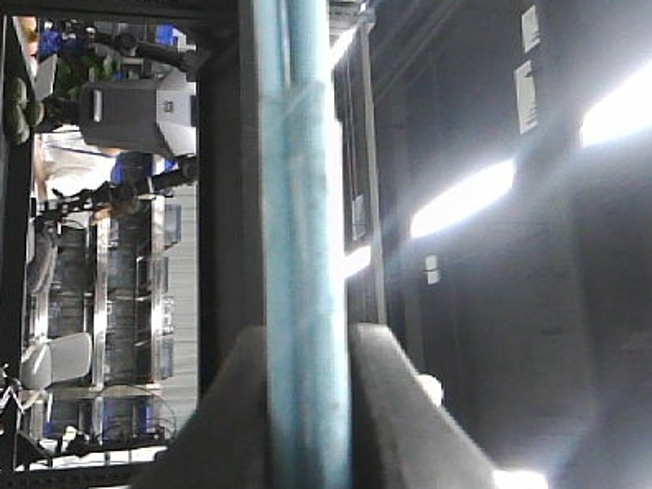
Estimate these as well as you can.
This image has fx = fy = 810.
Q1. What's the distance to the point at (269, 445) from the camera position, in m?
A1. 0.100 meters.

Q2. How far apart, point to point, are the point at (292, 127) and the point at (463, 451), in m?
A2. 0.047 meters.

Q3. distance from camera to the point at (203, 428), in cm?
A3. 8.8 centimeters.

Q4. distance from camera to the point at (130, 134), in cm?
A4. 304.3 centimeters.

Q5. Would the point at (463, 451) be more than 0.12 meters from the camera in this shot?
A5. No.

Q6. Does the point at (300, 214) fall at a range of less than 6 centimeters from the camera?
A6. No.

